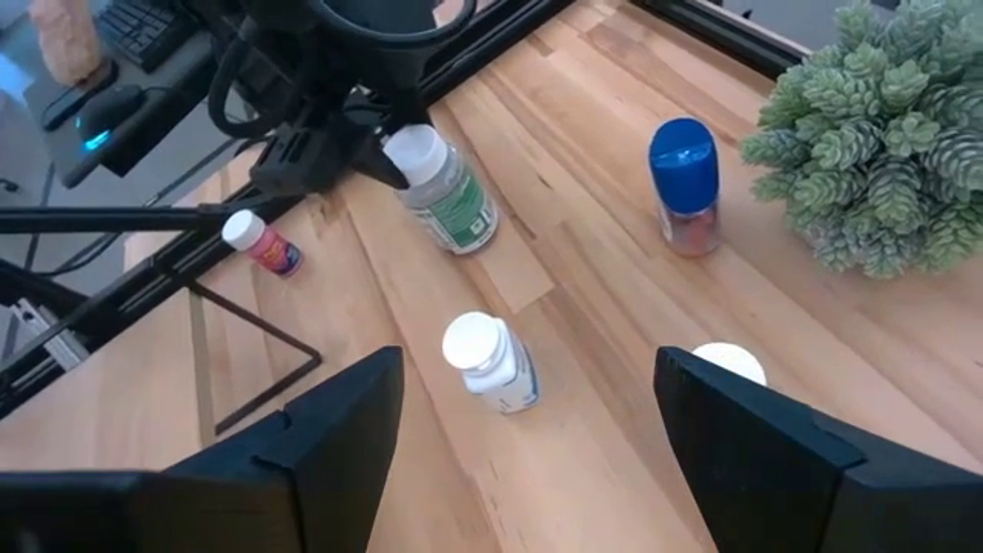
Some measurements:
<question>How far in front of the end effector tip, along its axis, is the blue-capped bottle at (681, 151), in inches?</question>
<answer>about 8.8 inches</answer>
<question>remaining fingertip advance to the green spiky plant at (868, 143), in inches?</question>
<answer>about 5.9 inches</answer>
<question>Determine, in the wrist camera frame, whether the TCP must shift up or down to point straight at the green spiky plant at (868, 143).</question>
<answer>up</answer>
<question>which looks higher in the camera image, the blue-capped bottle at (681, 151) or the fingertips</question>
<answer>the blue-capped bottle at (681, 151)</answer>
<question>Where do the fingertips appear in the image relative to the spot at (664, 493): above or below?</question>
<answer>above</answer>
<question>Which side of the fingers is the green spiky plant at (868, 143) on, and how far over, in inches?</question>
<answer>right: 6.8 inches</answer>
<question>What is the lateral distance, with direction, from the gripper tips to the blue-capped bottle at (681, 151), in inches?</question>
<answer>right: 4.3 inches</answer>
